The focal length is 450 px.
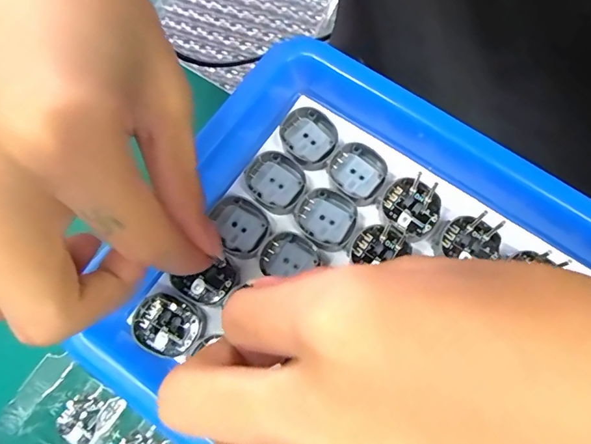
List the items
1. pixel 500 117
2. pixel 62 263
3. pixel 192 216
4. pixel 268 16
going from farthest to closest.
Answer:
pixel 268 16, pixel 500 117, pixel 192 216, pixel 62 263

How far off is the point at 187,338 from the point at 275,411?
0.333ft

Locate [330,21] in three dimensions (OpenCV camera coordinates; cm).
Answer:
(6.2, -34.9, 78.0)

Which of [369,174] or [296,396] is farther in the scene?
[369,174]

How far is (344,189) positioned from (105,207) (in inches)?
4.50

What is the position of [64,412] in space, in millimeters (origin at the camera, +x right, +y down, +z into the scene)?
(-110, 91, 224)

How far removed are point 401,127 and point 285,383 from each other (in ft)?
0.502

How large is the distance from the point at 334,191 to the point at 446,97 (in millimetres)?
105

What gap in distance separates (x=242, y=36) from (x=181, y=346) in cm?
70.6

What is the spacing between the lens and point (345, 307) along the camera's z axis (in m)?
0.102

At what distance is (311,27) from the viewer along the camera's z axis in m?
0.785

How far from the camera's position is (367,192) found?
0.694ft

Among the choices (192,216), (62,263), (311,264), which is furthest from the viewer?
(311,264)

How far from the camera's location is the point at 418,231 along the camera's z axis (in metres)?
0.202

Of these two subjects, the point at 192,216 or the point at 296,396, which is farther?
the point at 192,216

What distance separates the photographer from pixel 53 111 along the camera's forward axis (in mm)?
111

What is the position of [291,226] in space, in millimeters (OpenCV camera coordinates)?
(-2, 2, 216)

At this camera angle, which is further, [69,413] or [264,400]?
[69,413]

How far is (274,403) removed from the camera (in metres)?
0.108

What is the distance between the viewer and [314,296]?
108 mm

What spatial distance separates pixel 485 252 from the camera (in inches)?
7.72

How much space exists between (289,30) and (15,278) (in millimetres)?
753

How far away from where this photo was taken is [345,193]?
21.3 centimetres
